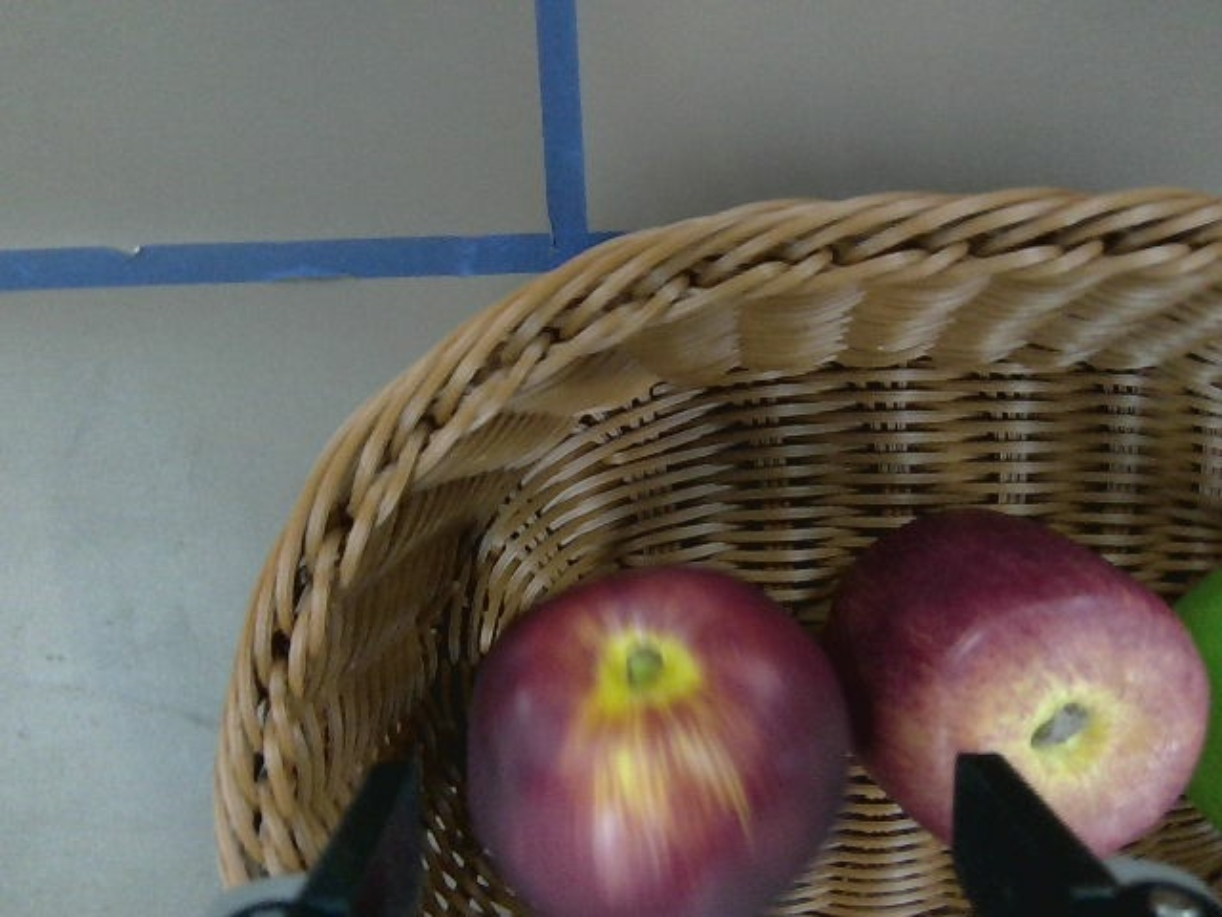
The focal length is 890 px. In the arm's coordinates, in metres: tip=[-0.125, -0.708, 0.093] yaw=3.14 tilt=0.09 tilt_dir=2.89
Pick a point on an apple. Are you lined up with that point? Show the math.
Apple: pixel (659, 717)
Spot straight below the gripper: (677, 769)
Error right in the picture ≈ -0.003 m
Error up in the picture ≈ 0.008 m
Picture right, in the arm's axes = (cos(yaw), sin(yaw)) = (cos(3.14), sin(3.14)) = (-1.000, 0.002)
Picture up, in the arm's axes = (-sin(yaw), cos(yaw)) = (-0.002, -1.000)
Move = error right × picture right + error up × picture up = -0.003 × (-1.000, 0.002) + 0.008 × (-0.002, -1.000) = (0.003, -0.008) m
Target = tip + move = (-0.125, -0.708) + (0.003, -0.008) = (-0.122, -0.716) m
Length of the move = √(0.003² + (-0.008)²) = 0.009 m
Lined up (within 0.02 m)? 0.009 < 0.02, so yes
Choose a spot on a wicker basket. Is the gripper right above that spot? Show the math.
Wicker basket: pixel (739, 390)
Spot straight below the gripper: (677, 769)
Error right in the picture ≈ 0.028 m
Error up in the picture ≈ 0.065 m
Picture right, in the arm's axes = (cos(yaw), sin(yaw)) = (cos(3.14), sin(3.14)) = (-1.000, 0.002)
Picture up, in the arm's axes = (-sin(yaw), cos(yaw)) = (-0.002, -1.000)
Move = error right × picture right + error up × picture up = 0.028 × (-1.000, 0.002) + 0.065 × (-0.002, -1.000) = (-0.028, -0.065) m
Target = tip + move = (-0.125, -0.708) + (-0.028, -0.065) = (-0.153, -0.773) m
Length of the move = √((-0.028)² + (-0.065)²) = 0.071 m
Lined up (within 0.02 m)? 0.071 ≥ 0.02, so no
